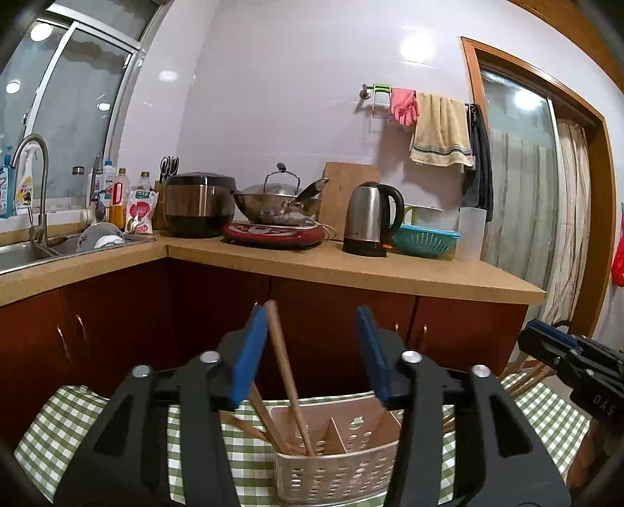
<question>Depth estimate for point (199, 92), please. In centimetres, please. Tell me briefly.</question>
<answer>The distance from the camera to point (199, 92) is 114.6 centimeters.</answer>
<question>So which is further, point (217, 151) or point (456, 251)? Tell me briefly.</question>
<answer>Of point (217, 151) and point (456, 251), the more distant from the viewpoint is point (217, 151).</answer>
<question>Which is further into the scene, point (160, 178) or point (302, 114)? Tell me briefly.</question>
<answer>Comparing point (160, 178) with point (302, 114), the object at greater depth is point (302, 114).</answer>
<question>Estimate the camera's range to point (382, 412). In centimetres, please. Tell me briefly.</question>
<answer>Point (382, 412) appears at a camera distance of 20.6 centimeters.</answer>
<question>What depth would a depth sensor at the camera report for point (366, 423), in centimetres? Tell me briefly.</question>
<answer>Relative to the camera, point (366, 423) sits at a depth of 20.6 centimeters.</answer>
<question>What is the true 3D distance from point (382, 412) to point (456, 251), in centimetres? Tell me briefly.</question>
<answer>Going straight from point (382, 412) to point (456, 251) covers 83.2 centimeters.</answer>
